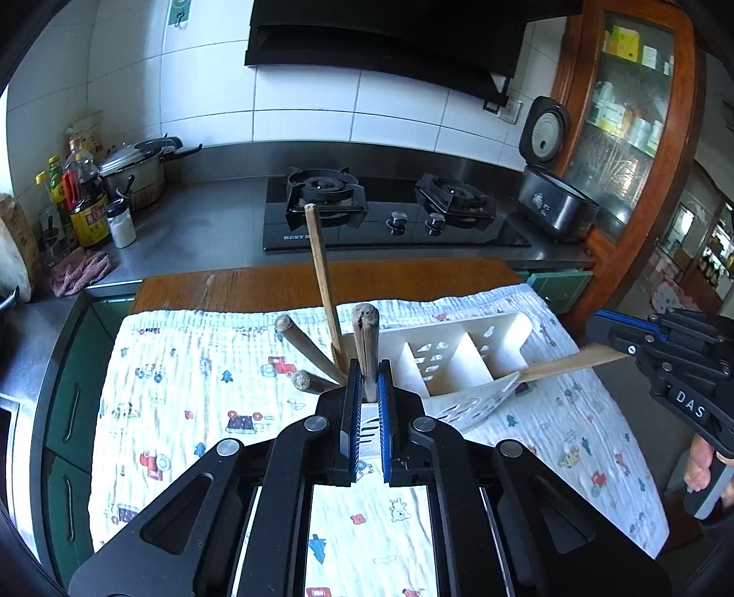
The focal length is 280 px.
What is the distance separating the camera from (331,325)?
19.2 cm

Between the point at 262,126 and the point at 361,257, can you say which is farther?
the point at 262,126

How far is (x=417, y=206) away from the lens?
0.791m

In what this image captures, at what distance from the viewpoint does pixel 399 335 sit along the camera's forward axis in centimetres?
22.4

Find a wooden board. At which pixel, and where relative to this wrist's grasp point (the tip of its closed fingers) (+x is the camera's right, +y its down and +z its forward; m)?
(414, 276), offset (0.081, -0.072, 0.389)

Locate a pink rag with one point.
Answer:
[77,270]

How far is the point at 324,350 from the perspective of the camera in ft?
1.188

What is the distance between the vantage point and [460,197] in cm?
78.8

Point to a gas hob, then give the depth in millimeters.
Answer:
(391,215), 666 millimeters

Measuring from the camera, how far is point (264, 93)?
661 millimetres

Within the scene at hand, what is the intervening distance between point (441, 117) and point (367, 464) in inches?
41.48

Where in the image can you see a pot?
(138, 169)

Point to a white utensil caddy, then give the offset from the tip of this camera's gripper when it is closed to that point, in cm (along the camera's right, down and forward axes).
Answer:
[463,349], offset (8.8, 1.5, 12.3)

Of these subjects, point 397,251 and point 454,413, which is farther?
point 397,251

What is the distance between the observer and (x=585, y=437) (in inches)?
11.37

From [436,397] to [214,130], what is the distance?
3.125ft

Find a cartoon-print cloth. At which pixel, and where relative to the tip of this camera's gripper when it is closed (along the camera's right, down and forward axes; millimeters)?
[184,391], offset (-227, 81, 148)

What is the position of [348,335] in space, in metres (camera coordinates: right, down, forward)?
(-0.016, 0.028, 0.209)

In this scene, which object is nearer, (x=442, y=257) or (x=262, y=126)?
(x=442, y=257)

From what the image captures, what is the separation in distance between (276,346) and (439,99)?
0.962 m

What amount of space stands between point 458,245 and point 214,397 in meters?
0.609

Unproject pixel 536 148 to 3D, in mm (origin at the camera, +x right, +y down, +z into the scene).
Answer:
(641, -570, 841)

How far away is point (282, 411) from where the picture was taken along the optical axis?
291mm
